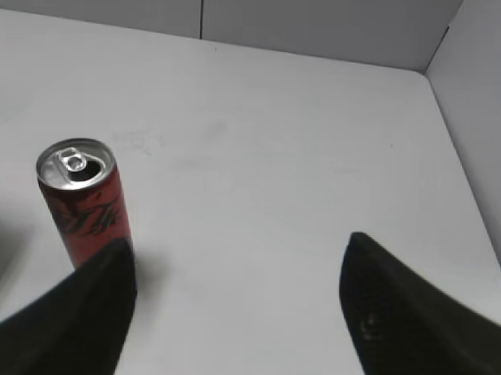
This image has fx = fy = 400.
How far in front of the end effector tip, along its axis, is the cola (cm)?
15cm
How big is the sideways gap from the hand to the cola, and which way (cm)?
left: 10cm
